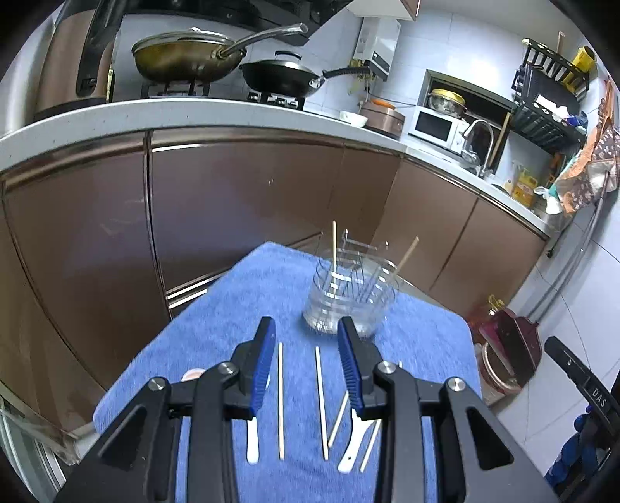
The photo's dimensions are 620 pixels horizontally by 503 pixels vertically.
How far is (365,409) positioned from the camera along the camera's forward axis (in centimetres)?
6.6

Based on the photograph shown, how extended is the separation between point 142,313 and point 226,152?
0.374 meters

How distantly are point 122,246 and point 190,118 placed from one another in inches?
9.44

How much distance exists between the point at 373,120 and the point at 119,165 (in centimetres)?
152.2

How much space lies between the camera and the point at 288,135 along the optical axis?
48.4cm

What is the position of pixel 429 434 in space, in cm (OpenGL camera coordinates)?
(19.7, -28.2, -27.0)

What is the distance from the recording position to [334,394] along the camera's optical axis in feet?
1.063

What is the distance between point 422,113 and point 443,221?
906 mm

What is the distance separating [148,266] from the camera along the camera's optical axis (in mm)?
377

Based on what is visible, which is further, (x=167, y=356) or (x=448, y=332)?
(x=448, y=332)

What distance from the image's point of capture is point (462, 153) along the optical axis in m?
1.239

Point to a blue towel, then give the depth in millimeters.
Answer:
(240, 310), 422 millimeters

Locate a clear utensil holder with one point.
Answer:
[349,298]

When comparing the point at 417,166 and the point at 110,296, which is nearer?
the point at 110,296

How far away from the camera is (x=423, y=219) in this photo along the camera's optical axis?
1.148m

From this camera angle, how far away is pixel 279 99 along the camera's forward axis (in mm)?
732

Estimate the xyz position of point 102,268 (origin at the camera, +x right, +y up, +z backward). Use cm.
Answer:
(-35.1, -1.4, -29.6)

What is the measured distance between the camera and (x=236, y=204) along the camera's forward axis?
0.485 m

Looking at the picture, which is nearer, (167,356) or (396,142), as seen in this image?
(167,356)
